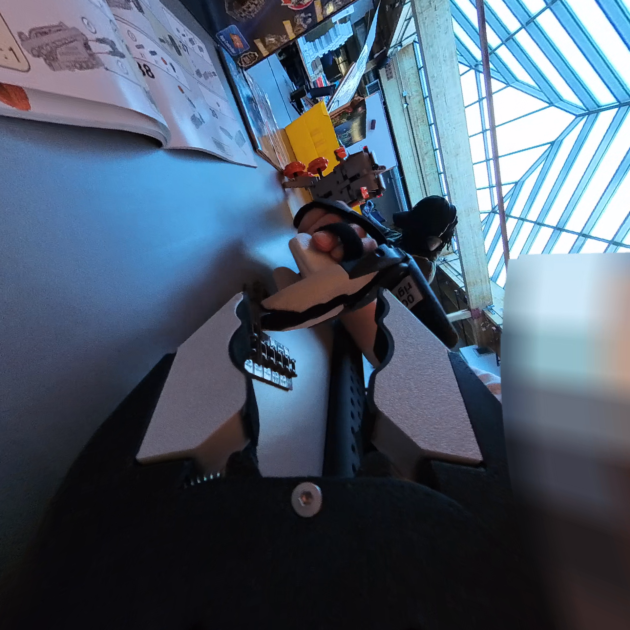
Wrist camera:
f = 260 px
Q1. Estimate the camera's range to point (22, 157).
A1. 90mm

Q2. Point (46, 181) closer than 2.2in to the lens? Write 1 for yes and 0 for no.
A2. 0

